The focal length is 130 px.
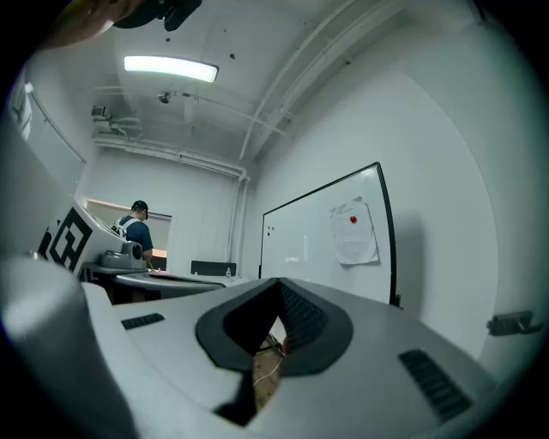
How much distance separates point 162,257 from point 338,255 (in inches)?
108.12

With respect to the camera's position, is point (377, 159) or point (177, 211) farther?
point (177, 211)

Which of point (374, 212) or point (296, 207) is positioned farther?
point (296, 207)

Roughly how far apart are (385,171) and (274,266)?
1.081 metres

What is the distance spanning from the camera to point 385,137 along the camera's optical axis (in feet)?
1.938

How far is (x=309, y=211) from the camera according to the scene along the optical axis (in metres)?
0.812

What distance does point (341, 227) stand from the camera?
0.599 metres

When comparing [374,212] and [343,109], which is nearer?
[374,212]

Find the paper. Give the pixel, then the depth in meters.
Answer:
[353, 233], 0.539 meters

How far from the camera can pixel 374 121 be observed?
2.102 ft

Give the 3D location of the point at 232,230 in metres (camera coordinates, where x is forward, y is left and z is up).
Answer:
(2.395, 0.841, -0.259)

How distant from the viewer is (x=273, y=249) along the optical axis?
114.6 centimetres

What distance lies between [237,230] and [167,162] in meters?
1.911

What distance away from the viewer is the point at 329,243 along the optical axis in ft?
2.142

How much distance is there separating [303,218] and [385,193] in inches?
20.01

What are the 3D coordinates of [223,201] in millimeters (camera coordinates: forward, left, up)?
(2398, 1018, 287)

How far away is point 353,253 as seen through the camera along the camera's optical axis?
20.82 inches

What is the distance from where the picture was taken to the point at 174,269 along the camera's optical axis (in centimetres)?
183.3
